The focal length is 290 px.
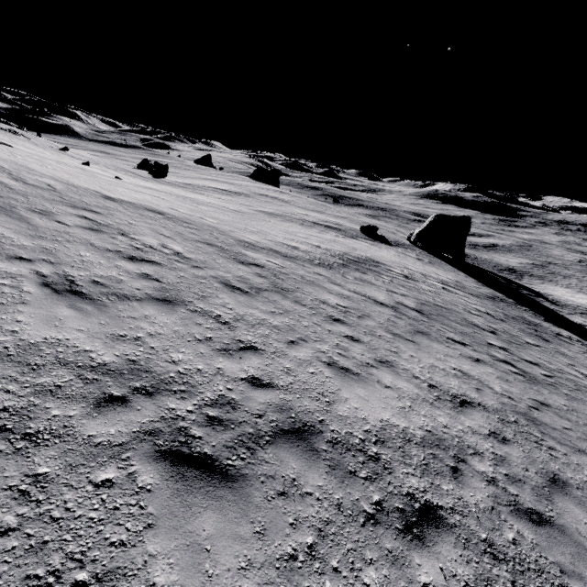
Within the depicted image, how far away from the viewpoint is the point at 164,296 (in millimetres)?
6941

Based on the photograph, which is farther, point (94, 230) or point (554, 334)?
point (554, 334)

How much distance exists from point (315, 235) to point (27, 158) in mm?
19520

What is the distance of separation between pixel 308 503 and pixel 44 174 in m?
16.0

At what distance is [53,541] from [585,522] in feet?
27.6

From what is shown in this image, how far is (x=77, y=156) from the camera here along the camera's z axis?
115ft

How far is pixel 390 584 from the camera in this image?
136 inches

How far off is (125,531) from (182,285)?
18.5 feet

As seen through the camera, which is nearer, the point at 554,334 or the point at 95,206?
the point at 95,206

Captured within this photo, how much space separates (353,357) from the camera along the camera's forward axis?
311 inches

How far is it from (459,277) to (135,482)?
3383cm

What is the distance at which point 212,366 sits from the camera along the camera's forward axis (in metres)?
5.46

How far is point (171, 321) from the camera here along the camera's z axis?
20.3ft

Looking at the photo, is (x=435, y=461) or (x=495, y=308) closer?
(x=435, y=461)

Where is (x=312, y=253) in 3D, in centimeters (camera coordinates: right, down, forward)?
(118, -250, 1836)

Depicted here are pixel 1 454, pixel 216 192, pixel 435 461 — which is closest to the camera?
pixel 1 454

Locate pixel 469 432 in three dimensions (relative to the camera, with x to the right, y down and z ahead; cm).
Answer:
(399, 316, 667)

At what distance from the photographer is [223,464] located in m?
3.88

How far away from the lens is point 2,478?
2834 mm

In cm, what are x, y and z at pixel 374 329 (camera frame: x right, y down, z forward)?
(280, 125, 1011)

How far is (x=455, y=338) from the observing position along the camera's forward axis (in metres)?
12.3

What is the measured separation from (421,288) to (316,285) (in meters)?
10.2

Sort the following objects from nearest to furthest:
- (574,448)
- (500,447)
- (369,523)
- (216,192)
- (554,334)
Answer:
(369,523) < (500,447) < (574,448) < (554,334) < (216,192)
